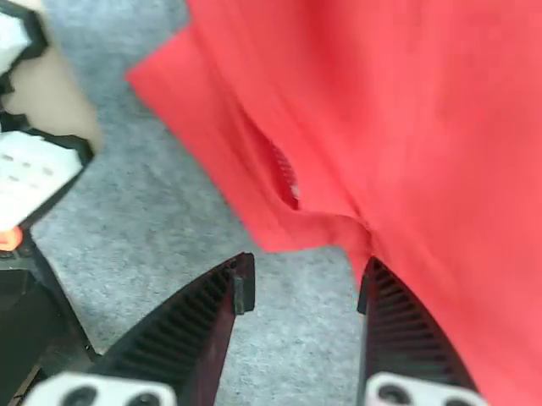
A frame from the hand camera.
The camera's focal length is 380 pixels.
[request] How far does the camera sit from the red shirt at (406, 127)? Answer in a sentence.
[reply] Along the camera's viewing axis, the red shirt at (406, 127) is 15.4 cm out.
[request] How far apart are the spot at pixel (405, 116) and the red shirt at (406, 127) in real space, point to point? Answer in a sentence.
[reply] The spot at pixel (405, 116) and the red shirt at (406, 127) sit about 0.5 cm from each other.
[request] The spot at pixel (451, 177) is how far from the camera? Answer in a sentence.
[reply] The spot at pixel (451, 177) appears at a camera distance of 16.6 cm.
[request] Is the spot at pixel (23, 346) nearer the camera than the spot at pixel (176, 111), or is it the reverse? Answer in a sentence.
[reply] Of the spot at pixel (176, 111) and the spot at pixel (23, 346), the one nearer the lens is the spot at pixel (176, 111).
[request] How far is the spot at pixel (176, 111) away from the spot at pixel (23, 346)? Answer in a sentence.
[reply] The spot at pixel (176, 111) and the spot at pixel (23, 346) sit about 15.1 cm from each other.
